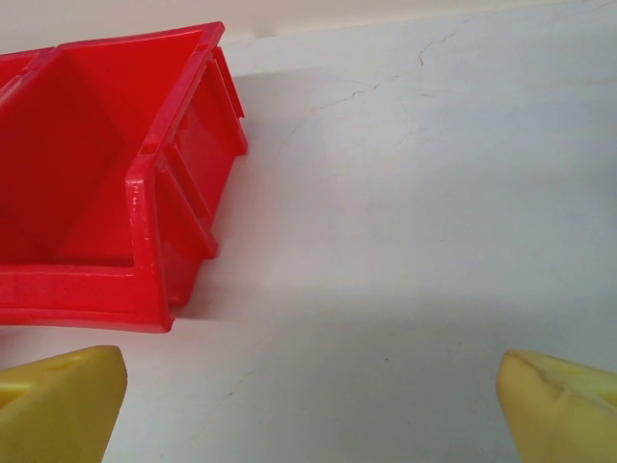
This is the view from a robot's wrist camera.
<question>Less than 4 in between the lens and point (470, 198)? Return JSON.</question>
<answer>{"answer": false}</answer>
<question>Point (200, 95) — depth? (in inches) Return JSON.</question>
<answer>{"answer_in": 8.3}</answer>
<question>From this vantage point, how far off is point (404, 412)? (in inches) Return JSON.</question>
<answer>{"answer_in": 5.9}</answer>
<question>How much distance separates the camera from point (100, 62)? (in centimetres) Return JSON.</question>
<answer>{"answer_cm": 25.1}</answer>
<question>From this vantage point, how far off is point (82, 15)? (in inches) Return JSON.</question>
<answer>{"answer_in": 16.2}</answer>
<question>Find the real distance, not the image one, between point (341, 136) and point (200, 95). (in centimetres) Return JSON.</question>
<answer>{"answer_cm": 10.0}</answer>
